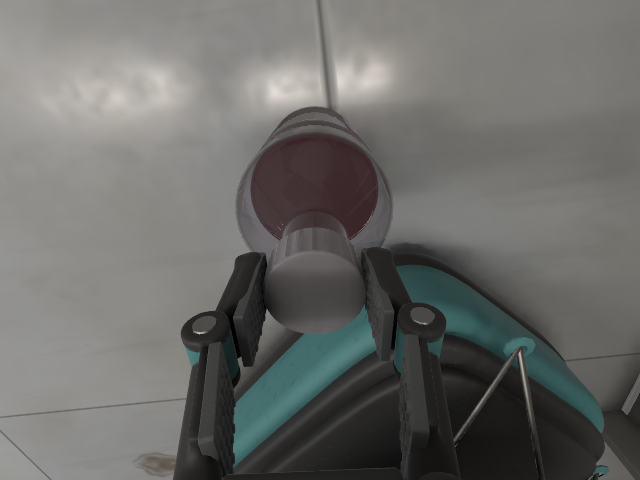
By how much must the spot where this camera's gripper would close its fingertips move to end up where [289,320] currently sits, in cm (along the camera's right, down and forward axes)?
(-1.1, 1.4, 0.2)

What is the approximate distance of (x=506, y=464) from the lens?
369 mm

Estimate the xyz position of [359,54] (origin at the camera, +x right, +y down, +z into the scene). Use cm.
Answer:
(4.1, -19.5, 32.5)

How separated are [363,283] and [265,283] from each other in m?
0.04

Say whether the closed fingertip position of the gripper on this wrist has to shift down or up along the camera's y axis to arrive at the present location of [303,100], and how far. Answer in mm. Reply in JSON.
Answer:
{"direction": "up", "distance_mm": 177}

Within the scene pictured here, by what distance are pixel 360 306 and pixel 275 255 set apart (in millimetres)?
43

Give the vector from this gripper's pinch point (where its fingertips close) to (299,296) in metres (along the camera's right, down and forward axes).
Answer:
(-0.006, 0.002, -0.004)

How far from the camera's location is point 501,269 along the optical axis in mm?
455

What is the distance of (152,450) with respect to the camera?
65.7cm

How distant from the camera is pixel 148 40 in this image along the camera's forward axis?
1.038 feet

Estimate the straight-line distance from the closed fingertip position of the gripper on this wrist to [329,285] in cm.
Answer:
0.9

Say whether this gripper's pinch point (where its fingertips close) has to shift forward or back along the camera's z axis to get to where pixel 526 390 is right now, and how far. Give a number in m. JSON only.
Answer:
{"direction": "forward", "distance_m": 0.149}

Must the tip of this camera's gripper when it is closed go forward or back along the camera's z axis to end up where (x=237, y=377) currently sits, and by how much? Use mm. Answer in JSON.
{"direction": "back", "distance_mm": 27}

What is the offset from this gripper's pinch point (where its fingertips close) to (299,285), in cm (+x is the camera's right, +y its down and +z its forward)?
(-0.6, -0.3, -0.7)

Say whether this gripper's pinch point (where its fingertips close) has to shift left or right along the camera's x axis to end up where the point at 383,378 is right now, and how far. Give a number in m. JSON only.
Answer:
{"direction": "right", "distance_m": 0.068}

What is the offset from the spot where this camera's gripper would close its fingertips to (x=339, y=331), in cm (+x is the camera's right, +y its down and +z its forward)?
(2.5, 8.6, 22.7)

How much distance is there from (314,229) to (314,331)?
46 millimetres

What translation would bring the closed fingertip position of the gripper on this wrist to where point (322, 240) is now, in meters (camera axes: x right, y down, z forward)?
(0.003, -0.021, -0.006)

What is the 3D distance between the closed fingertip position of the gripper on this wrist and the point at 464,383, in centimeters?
24.8

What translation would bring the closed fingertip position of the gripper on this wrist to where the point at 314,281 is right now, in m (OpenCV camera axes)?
(0.000, -0.004, -0.008)
